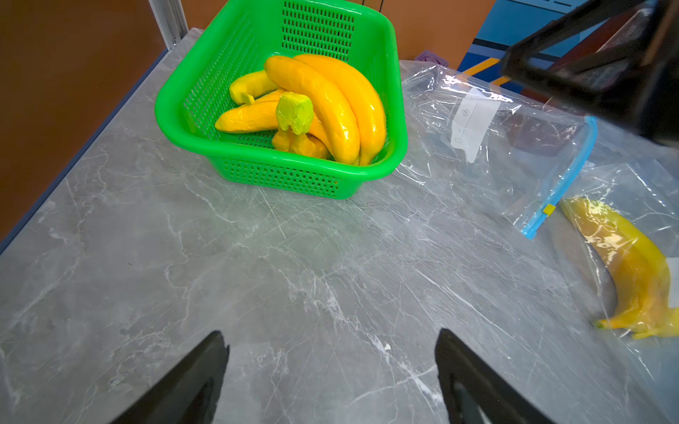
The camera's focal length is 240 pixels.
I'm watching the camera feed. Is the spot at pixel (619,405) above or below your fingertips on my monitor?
Below.
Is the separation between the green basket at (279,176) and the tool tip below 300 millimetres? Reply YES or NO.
YES.
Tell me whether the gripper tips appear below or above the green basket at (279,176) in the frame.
Below.
